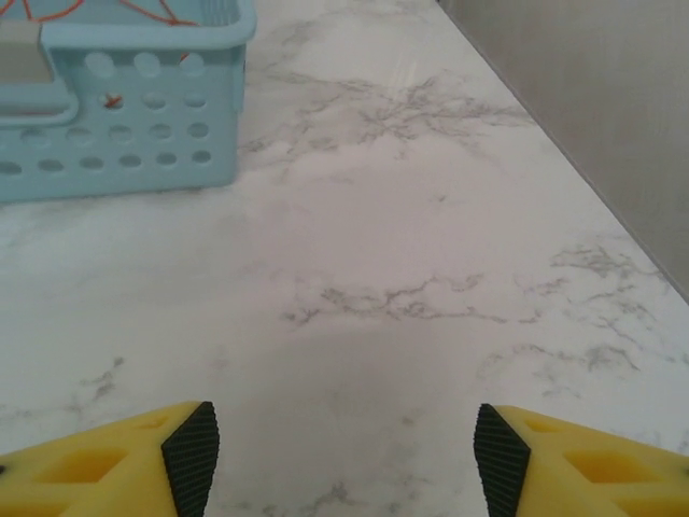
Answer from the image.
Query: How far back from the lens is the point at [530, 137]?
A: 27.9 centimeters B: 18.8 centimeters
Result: A
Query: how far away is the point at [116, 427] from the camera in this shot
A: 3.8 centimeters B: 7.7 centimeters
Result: B
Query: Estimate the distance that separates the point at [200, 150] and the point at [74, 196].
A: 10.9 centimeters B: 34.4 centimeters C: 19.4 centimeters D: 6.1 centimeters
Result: D
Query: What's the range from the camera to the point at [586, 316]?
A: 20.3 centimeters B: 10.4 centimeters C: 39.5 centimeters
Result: A
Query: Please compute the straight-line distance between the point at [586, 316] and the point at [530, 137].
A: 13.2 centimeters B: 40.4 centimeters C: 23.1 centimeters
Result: A
